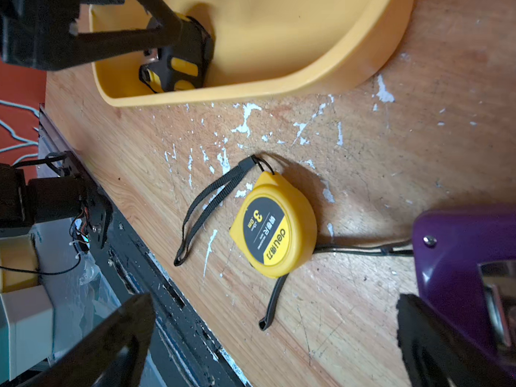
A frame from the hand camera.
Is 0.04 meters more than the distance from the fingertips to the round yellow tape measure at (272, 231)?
No
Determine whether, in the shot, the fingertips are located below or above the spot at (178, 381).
Above
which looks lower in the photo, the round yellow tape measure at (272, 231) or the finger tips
The finger tips
